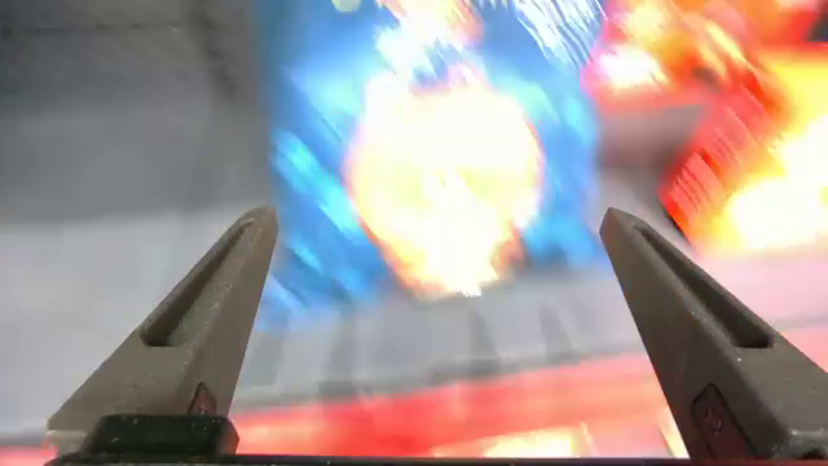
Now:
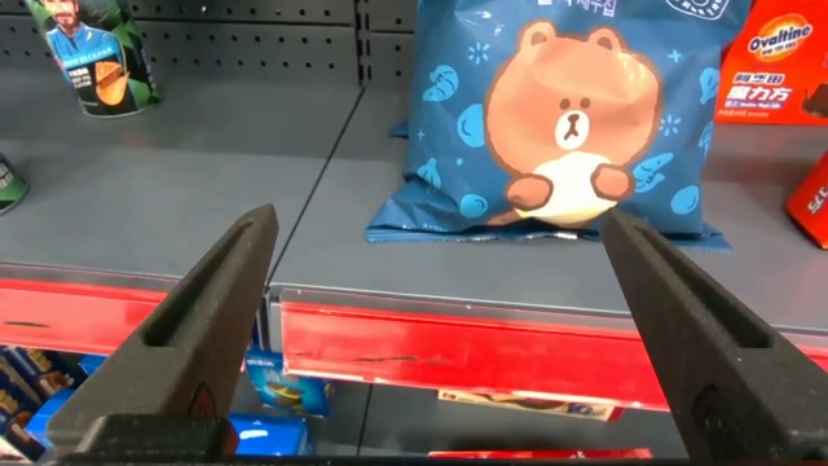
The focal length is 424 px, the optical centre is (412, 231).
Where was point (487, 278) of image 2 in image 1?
[383, 346]
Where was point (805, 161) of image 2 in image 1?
[673, 136]
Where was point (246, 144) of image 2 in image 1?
[84, 202]
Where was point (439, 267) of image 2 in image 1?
[331, 341]
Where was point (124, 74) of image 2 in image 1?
out of view
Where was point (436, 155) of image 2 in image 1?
[303, 229]
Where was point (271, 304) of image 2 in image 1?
hidden
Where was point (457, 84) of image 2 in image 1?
[309, 153]
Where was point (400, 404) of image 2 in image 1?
hidden
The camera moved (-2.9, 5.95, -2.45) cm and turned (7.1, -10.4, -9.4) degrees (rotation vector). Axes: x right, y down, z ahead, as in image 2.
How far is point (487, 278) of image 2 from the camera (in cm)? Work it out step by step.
Match in image 1: (383, 346)
Lens distortion: small
With the camera's turn undone = (383, 346) rotated by (-7.1, 10.4, 9.4) degrees = (437, 404)
Disparity in y = 404 - 278 = 126 px
Pixels from centre = 404 - 231 = 173 px
Depth = (focal length * move down - pixels from centre * move ahead) / disparity = (424 * 5.95 - 173 * (-2.45)) / 126 = (2522.8 - (-423.85)) / 126 = 2946.65 / 126 = 23.4 cm
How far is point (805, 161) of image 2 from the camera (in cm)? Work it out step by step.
Match in image 1: (673, 136)
Lens distortion: small
With the camera's turn undone = (673, 136) rotated by (-7.1, 10.4, 9.4) degrees = (798, 236)
Disparity in y = 236 - 161 = 75 px
Pixels from centre = 236 - 231 = 5 px
Depth = (focal length * move down - pixels from centre * move ahead) / disparity = (424 * 5.95 - 5 * (-2.45)) / 75 = (2522.8 - (-12.25)) / 75 = 2535.05 / 75 = 33.8 cm
